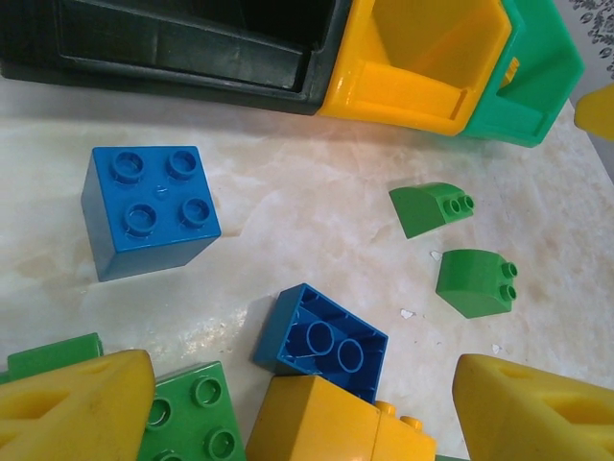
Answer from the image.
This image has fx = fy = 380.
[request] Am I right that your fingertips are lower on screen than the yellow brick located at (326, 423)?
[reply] No.
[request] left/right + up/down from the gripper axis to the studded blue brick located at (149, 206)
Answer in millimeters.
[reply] 43 millimeters left, then 33 millimeters up.
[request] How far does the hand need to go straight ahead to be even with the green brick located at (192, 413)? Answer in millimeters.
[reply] 9 millimeters.
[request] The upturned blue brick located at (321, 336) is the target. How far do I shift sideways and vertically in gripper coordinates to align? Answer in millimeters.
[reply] 7 millimeters right, then 32 millimeters down.
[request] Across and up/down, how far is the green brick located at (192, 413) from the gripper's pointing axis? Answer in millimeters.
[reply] 34 millimeters left, then 27 millimeters down.
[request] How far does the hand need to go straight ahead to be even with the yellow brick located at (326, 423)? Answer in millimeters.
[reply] 16 millimeters.
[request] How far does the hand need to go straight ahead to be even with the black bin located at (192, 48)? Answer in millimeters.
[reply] 80 millimeters.
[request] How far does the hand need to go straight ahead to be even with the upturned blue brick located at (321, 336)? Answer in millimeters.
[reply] 49 millimeters.
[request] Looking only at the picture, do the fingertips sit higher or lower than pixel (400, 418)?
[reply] Higher.
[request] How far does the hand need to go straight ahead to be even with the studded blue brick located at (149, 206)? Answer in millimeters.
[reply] 28 millimeters.
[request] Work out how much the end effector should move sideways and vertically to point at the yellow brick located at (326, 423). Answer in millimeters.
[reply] 8 millimeters right, then 40 millimeters down.
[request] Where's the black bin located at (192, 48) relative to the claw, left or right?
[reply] Left.
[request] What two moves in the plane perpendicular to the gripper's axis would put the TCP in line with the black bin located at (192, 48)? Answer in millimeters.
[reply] 40 millimeters left, then 73 millimeters up.
